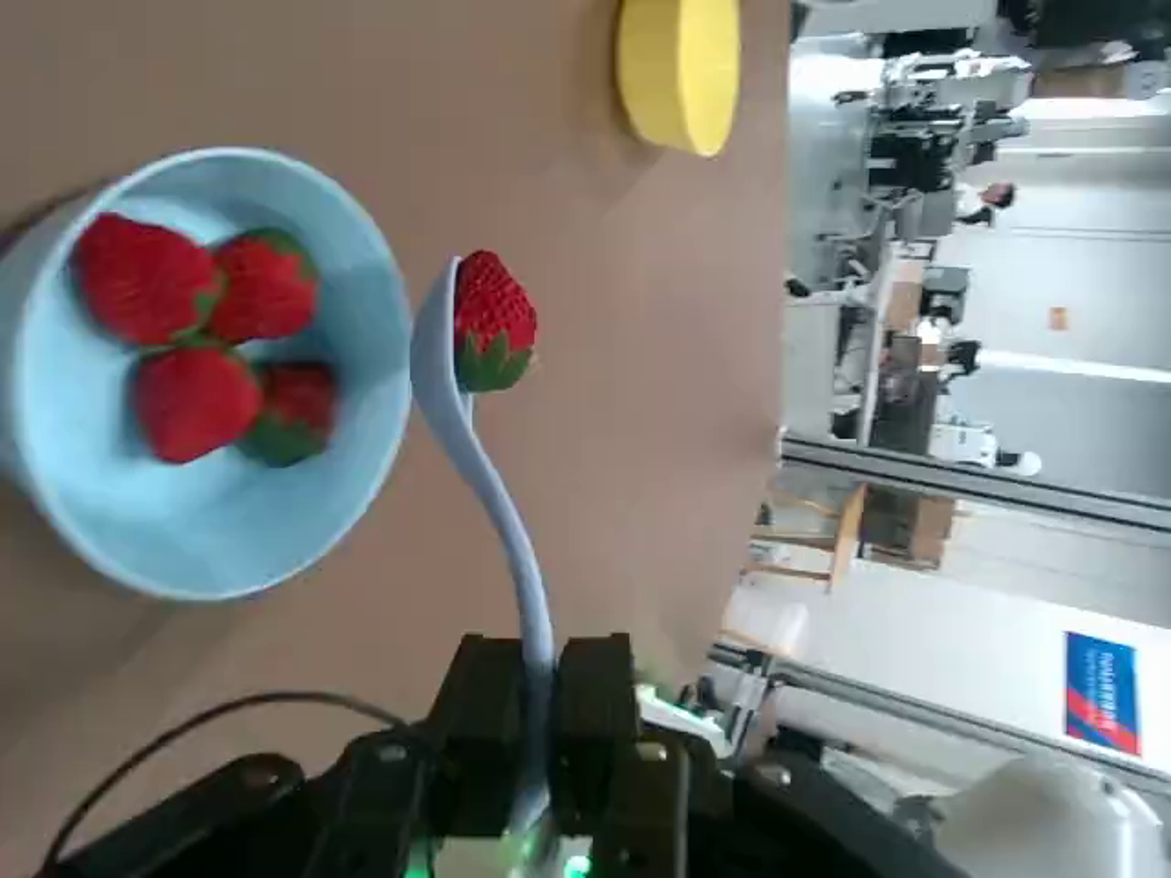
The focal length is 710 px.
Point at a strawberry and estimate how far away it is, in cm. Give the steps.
Position in the image: (149, 278)
Opposite edges: (112, 330), (170, 231)
Size in the image = √((170 − 112)² + (330 − 231)²) = 115 px
Real size ≈ 2.9 cm
Depth = focal length × real size ÷ size in the image = 710 × 2.9 ÷ 115 = 17.9 cm
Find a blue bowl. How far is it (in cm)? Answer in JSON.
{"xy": [213, 529], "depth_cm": 21.2}
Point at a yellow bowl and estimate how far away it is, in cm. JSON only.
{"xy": [677, 44], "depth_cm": 39.5}
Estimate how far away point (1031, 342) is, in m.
6.119
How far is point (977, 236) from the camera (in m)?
6.507
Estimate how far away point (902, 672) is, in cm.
367.5
